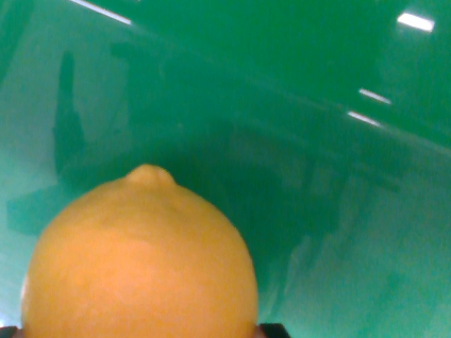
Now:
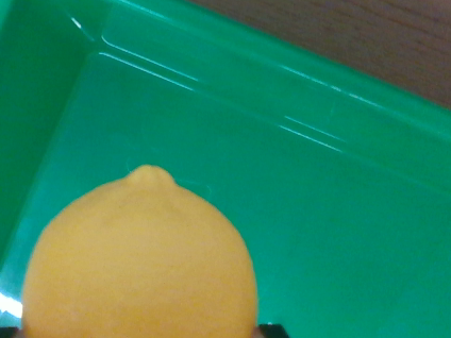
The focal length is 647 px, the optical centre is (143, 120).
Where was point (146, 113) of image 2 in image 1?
[132, 119]
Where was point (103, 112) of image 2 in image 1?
[36, 117]
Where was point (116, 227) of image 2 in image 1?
moved
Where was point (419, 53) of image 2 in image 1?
out of view
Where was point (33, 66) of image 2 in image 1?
out of view
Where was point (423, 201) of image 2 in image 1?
out of view
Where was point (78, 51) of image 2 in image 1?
out of view
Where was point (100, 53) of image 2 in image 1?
out of view
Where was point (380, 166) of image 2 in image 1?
out of view
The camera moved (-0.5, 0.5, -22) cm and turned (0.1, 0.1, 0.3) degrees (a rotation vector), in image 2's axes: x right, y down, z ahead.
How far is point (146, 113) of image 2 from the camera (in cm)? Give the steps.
Same point in image 1: (132, 119)
Lens distortion: small
With the camera's turn undone = (132, 119) rotated by (-0.1, -0.1, -0.3) degrees = (131, 120)
Parallax in x = 131 - 146 = -15 px
Pixels from centre = 131 - 143 = -12 px
Depth = (focal length · move right - pixels from centre · move ahead) / parallax = (647 · (-0.5) - (-12) · (-22)) / (-15) = (-323.5 - 264) / (-15) = -587.5 / (-15) = 39.2 cm
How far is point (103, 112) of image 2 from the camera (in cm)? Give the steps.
Same point in image 1: (36, 117)
Lens distortion: small
With the camera's turn undone = (36, 117) rotated by (-0.1, -0.1, -0.3) degrees = (35, 119)
Parallax in x = 35 - 103 = -68 px
Pixels from centre = 35 - 143 = -108 px
Depth = (focal length · move right - pixels from centre · move ahead) / parallax = (647 · (-0.5) - (-108) · (-22)) / (-68) = (-323.5 - 2376) / (-68) = -2699.5 / (-68) = 39.7 cm
